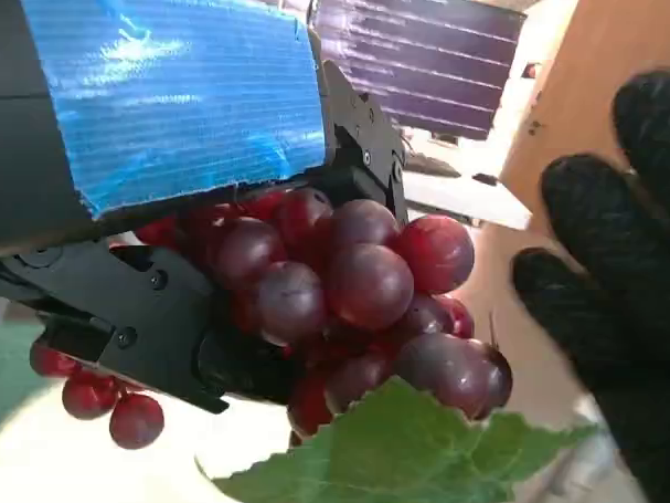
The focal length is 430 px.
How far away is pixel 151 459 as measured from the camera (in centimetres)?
28.6

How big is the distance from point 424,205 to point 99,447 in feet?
3.556

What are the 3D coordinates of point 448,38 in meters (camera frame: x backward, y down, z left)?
(-1.218, -0.597, -0.318)

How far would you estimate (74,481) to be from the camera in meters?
0.259

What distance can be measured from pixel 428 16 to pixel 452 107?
0.870ft

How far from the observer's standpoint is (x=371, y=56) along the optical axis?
1.243 m

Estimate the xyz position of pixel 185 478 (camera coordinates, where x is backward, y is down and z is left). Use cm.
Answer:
(-28.0, 14.9, 9.8)

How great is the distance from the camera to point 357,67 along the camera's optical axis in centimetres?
125.7

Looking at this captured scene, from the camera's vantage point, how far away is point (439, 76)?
50.10 inches

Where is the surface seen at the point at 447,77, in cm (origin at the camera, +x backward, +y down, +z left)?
(-127.5, -50.8, -33.0)

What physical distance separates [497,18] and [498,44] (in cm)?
6.8

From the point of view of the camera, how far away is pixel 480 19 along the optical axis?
1.194 m

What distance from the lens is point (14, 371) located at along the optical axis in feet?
1.087

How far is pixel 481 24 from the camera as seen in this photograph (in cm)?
120.0

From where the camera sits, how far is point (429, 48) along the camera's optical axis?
1233 mm
